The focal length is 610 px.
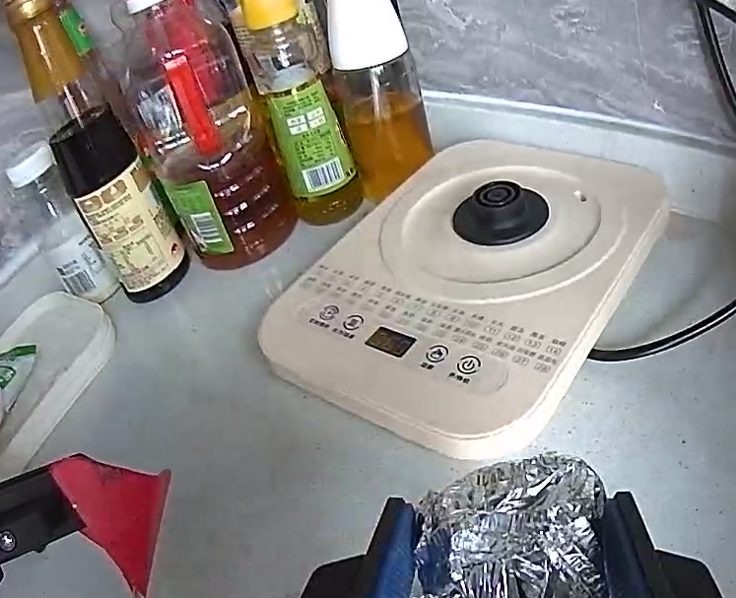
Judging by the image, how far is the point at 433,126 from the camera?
44.6cm

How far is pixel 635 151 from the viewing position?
34.7cm

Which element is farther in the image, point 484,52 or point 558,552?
point 484,52

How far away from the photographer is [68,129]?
0.362 m

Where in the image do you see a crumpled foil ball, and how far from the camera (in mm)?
(511,566), 101 mm

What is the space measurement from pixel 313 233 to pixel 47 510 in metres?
0.323

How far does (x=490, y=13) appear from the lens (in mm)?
368

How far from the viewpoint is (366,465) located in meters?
0.278

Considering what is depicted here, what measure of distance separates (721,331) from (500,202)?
0.140m

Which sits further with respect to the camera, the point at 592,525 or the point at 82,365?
the point at 82,365

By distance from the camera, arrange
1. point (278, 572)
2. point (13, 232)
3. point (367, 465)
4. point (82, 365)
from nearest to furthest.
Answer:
point (278, 572)
point (367, 465)
point (82, 365)
point (13, 232)

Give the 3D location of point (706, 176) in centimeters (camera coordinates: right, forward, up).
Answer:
(20.1, 32.0, 7.9)

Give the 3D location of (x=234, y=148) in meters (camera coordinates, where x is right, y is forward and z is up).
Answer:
(-0.091, 0.387, 0.099)

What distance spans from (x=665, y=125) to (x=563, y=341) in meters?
0.176

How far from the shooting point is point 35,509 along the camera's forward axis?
0.441ft

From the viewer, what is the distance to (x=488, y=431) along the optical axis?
240 millimetres

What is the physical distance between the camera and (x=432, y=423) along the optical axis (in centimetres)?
25.2

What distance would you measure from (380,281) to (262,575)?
0.544 feet
